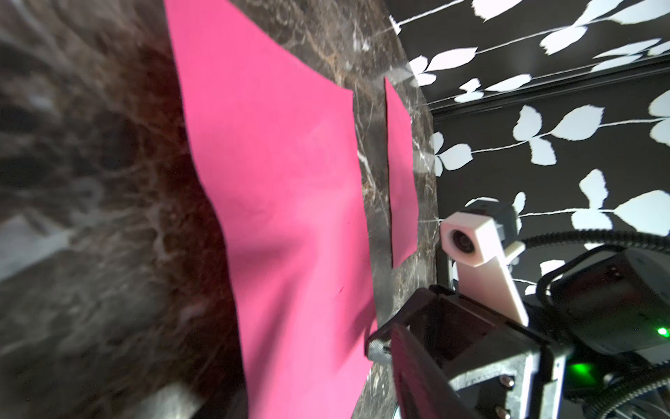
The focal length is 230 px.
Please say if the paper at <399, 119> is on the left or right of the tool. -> right
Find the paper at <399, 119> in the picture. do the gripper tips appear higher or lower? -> lower
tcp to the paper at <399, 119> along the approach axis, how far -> 27.9 cm
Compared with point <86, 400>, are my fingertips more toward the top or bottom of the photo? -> top
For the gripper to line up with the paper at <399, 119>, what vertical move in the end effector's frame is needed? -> up: 3.8 cm
